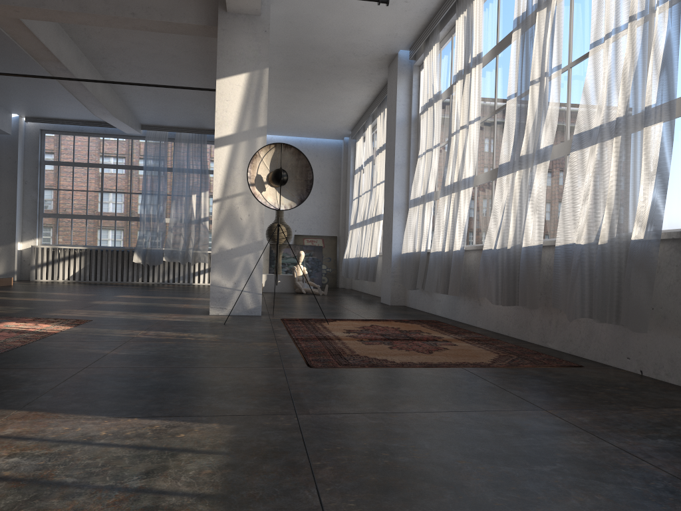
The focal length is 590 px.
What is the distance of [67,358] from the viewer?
359 cm

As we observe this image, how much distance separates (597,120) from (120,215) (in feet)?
44.0

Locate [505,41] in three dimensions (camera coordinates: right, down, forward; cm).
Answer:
(143, -232, 603)

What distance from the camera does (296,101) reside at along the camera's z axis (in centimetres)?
1220

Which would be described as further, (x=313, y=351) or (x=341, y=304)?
(x=341, y=304)

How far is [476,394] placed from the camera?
290 cm

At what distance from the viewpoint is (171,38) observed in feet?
29.3

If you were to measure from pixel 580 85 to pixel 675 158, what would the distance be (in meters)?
1.34

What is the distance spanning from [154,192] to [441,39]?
372 inches

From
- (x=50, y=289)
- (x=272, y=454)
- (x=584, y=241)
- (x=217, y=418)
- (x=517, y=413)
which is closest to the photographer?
(x=272, y=454)

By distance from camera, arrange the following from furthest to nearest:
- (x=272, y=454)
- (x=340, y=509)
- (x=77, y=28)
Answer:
(x=77, y=28), (x=272, y=454), (x=340, y=509)

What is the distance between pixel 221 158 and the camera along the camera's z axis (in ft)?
22.1

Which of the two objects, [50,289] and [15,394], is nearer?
[15,394]

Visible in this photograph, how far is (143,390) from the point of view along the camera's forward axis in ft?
9.13

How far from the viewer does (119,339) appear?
14.8 ft

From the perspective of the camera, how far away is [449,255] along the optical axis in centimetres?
665

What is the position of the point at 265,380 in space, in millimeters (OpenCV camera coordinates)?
(-526, 589, 3104)

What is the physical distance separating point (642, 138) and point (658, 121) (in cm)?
25

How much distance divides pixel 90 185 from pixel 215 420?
46.8 ft

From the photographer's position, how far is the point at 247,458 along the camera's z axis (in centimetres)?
186

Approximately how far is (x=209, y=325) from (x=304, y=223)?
10288 millimetres

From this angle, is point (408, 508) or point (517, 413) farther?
point (517, 413)

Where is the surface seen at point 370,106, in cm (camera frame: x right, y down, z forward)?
(11, -340, 1234)
